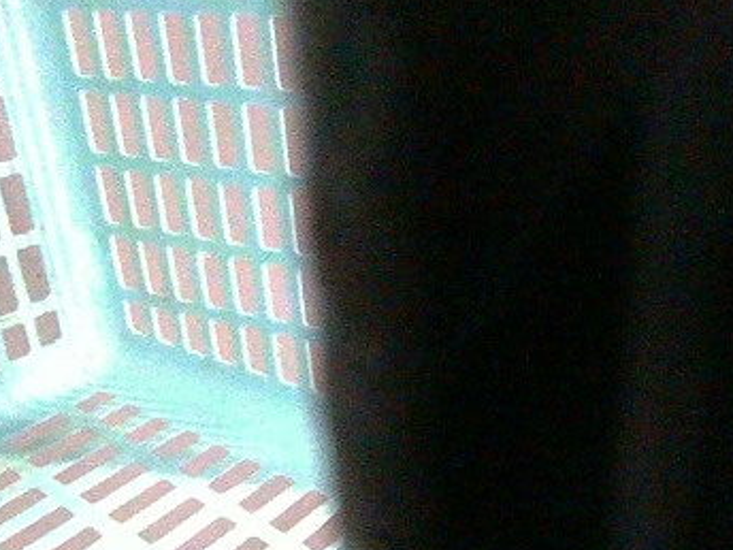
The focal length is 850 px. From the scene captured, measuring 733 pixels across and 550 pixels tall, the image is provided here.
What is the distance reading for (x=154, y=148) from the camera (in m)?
0.312

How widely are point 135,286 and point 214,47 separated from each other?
0.344 ft

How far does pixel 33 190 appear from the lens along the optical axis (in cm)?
33.2

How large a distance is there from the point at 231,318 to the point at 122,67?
3.74 inches

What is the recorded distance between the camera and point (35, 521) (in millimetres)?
288

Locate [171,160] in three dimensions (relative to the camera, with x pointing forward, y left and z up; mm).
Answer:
(311, 68, 40)

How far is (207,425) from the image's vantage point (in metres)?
0.322

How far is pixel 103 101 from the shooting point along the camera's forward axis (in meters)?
0.316

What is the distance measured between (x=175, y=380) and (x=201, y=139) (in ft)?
0.323

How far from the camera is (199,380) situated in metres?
0.340

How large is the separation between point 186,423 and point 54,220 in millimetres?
92

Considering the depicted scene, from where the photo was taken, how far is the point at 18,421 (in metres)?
0.334

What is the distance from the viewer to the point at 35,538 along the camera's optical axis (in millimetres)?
281

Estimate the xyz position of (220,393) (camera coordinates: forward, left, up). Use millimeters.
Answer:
(335, 56, -46)

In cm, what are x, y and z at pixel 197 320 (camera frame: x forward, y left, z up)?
(33.4, 6.4, -1.8)

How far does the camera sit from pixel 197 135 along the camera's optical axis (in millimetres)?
301

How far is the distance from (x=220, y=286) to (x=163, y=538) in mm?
93
